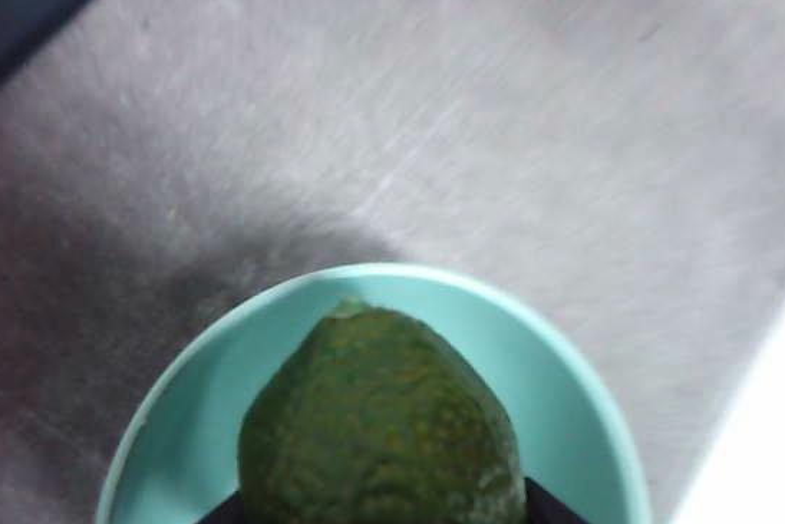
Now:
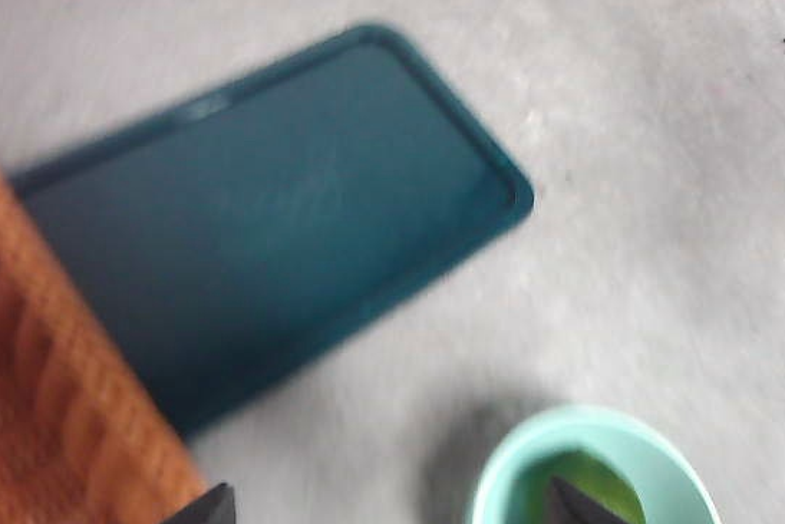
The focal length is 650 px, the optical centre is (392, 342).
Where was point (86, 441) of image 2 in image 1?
out of view
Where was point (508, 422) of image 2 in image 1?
[243, 293]
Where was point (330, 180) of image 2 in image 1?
out of view
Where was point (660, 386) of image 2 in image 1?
[507, 165]
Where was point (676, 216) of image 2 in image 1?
out of view
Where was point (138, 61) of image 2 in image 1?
out of view
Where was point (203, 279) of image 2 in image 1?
out of view
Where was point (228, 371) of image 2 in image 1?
out of view
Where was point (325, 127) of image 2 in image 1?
out of view
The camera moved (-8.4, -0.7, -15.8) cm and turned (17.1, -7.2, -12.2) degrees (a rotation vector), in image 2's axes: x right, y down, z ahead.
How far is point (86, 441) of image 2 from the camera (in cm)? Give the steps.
In image 1: out of view, so can't triangulate
Depth ≈ 26.1 cm
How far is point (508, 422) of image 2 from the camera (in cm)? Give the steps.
In image 1: (243, 293)
Lens distortion: small
Corrected for the turn = (243, 293) rotated by (-17.1, 7.2, 12.2) degrees = (318, 465)
Disparity in x = 318 - 508 = -190 px
Pixels from centre = 318 - 392 = -74 px
Depth = (focal length × move right - pixels from centre × move ahead) / disparity = (650 × (-8.4) - (-74) × (-15.8)) / (-190) = (-5460 - 1169.2) / (-190) = -6629.2 / (-190) = 34.9 cm
